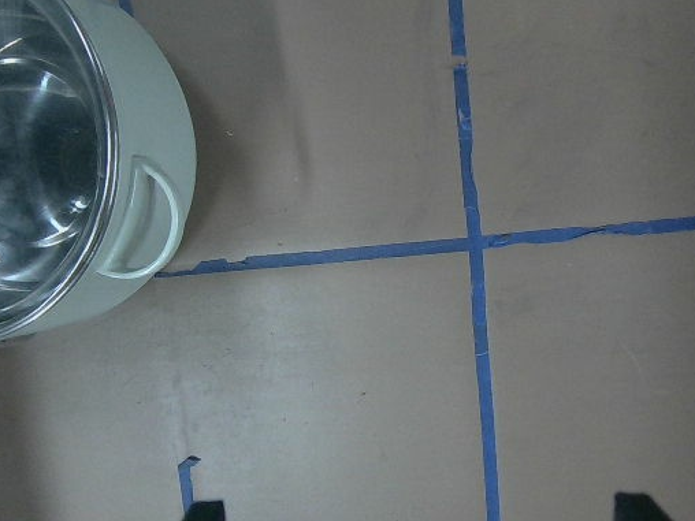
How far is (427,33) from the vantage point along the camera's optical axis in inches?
17.96

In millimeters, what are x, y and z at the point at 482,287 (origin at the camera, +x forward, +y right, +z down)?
(469, 100, 20)

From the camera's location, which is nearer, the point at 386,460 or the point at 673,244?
the point at 673,244

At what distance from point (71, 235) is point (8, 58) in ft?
0.423

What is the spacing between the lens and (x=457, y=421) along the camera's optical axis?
0.481 meters

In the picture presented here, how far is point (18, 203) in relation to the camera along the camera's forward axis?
46.3 cm

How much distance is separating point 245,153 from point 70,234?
0.137m

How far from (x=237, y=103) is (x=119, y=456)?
29.9cm

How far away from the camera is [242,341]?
1.635ft

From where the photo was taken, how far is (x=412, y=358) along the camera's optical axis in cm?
48.1

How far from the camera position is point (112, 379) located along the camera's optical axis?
0.516 metres

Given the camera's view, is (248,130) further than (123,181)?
Yes

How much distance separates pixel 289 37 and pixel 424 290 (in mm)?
210

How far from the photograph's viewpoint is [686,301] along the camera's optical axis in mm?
450

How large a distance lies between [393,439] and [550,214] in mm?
208

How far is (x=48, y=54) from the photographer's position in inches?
17.53

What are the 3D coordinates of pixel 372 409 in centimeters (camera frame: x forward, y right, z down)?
(49.0, 2.0, 11.6)

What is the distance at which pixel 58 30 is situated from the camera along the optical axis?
363 mm

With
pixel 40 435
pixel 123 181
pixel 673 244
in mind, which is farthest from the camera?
pixel 40 435

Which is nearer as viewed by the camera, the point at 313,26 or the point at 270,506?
the point at 313,26

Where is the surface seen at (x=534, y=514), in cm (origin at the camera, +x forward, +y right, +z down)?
(48.0, 14.4, 19.6)

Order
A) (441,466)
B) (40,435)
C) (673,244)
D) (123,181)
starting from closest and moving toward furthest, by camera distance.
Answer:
(123,181) → (673,244) → (441,466) → (40,435)

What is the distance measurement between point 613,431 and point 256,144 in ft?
1.125
